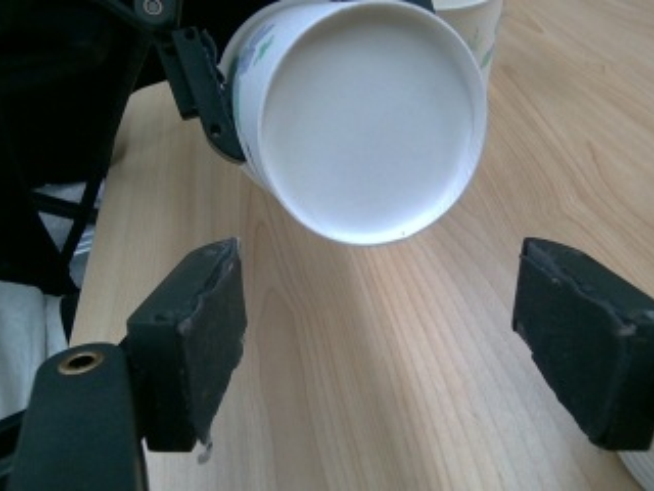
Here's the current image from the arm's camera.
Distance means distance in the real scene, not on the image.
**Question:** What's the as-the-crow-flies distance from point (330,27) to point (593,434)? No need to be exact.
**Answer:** The estimated distance from point (593,434) to point (330,27) is 9 centimetres.

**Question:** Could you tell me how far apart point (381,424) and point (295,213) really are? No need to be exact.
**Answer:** As the crow flies, point (381,424) to point (295,213) is 14 centimetres.

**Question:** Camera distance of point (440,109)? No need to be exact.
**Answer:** The camera sees point (440,109) at a depth of 10 centimetres.

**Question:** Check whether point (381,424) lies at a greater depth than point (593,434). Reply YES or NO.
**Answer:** YES.

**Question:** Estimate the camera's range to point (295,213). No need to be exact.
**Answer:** Point (295,213) has a depth from the camera of 10 centimetres.

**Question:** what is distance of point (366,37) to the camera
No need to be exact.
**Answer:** The distance between the camera and point (366,37) comes out to 9 centimetres.

